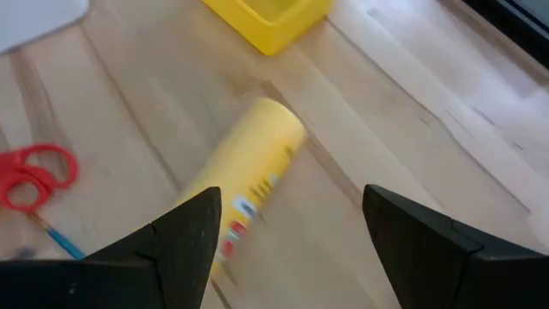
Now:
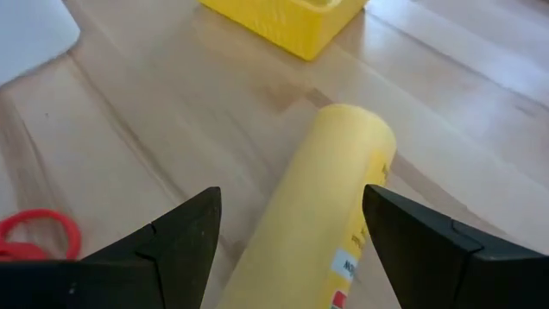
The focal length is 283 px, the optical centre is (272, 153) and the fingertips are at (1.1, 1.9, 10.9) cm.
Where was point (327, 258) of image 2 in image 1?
[230, 199]
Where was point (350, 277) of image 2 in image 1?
[249, 216]
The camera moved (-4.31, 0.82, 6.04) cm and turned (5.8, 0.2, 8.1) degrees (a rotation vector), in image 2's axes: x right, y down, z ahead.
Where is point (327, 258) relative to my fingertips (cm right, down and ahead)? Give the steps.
Match in image 1: (230, 199)
Lens distortion: small
With the camera's turn undone = (230, 199) rotated by (-5.8, -0.2, -8.1) degrees = (237, 235)
Disparity in x = 237 - 327 = -90 px
Pixels from centre = 237 - 272 = -35 px
Depth = (focal length · move right - pixels from centre · move ahead) / disparity = (283 · (-4.31) - (-35) · 6.04) / (-90) = (-1219.73 - (-211.4)) / (-90) = -1008.33 / (-90) = 11.2 cm
Right of the camera = (x - centre x) · depth / focal length = (327 - 272) · 11.2 / 283 = 2.2 cm
Down from the camera = (y - centre y) · depth / focal length = (258 - 153) · 11.2 / 283 = 4.2 cm
Offset = (right, down, depth) - fingertips = (2.2, 4.2, 11.2) - (1.1, 1.9, 10.9) = (1.1, 2.3, 0.3) cm
Between the fingers? no
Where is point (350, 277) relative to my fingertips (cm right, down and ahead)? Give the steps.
Match in image 1: (249, 216)
Lens distortion: small
With the camera's turn undone = (249, 216) rotated by (-5.8, -0.2, -8.1) degrees = (259, 250)
Disparity in x = 259 - 350 = -91 px
Pixels from centre = 259 - 272 = -13 px
Depth = (focal length · move right - pixels from centre · move ahead) / disparity = (283 · (-4.31) - (-13) · 6.04) / (-91) = (-1219.73 - (-78.52)) / (-91) = -1141.21 / (-91) = 12.5 cm
Right of the camera = (x - centre x) · depth / focal length = (350 - 272) · 12.5 / 283 = 3.4 cm
Down from the camera = (y - centre y) · depth / focal length = (277 - 153) · 12.5 / 283 = 5.5 cm
Offset = (right, down, depth) - fingertips = (3.4, 5.5, 12.5) - (1.1, 1.9, 10.9) = (2.3, 3.6, 1.6) cm
Between the fingers? no
